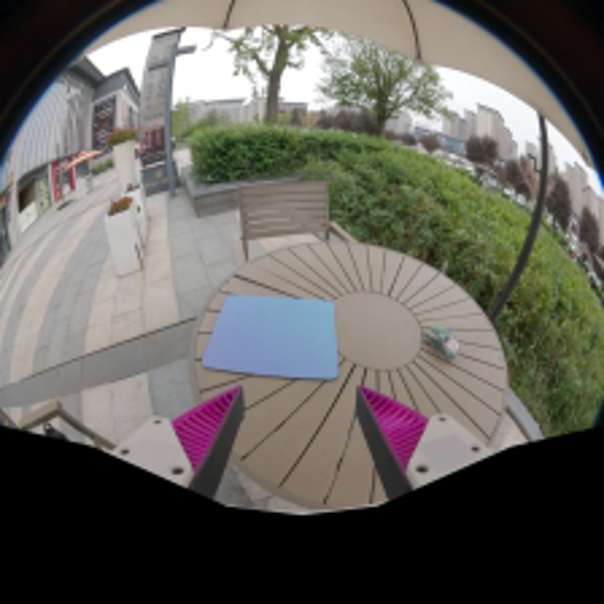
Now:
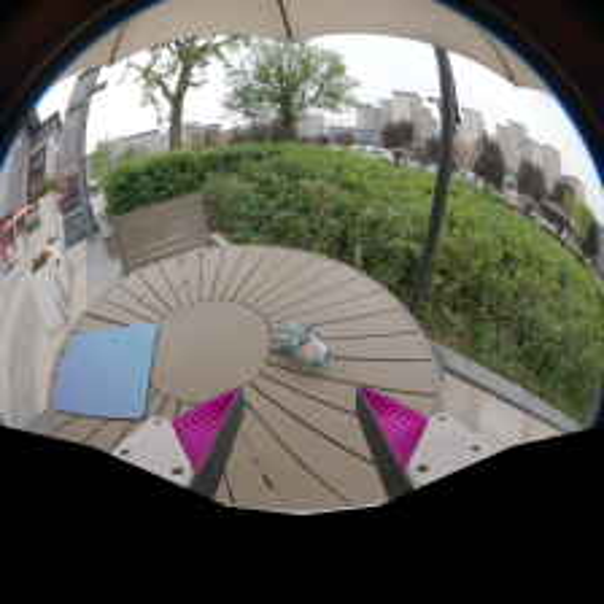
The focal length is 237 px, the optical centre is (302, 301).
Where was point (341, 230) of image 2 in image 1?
[432, 242]
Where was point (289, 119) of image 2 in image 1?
[384, 116]
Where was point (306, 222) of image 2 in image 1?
[402, 226]
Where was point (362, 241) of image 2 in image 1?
[450, 257]
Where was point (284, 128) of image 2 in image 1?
[378, 123]
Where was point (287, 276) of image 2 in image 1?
[422, 286]
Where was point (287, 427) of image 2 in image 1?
[435, 392]
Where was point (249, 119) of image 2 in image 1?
[341, 107]
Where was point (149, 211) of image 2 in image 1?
[276, 187]
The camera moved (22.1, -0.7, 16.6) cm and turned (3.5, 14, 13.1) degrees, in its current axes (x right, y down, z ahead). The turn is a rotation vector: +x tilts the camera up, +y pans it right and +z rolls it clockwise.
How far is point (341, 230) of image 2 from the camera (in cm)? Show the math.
In image 1: (432, 242)
Lens distortion: too large to triangulate
Estimated depth ≈ 187.2 cm
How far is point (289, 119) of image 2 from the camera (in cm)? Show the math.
In image 1: (384, 116)
Lens distortion: too large to triangulate
Estimated depth ≈ 486.5 cm
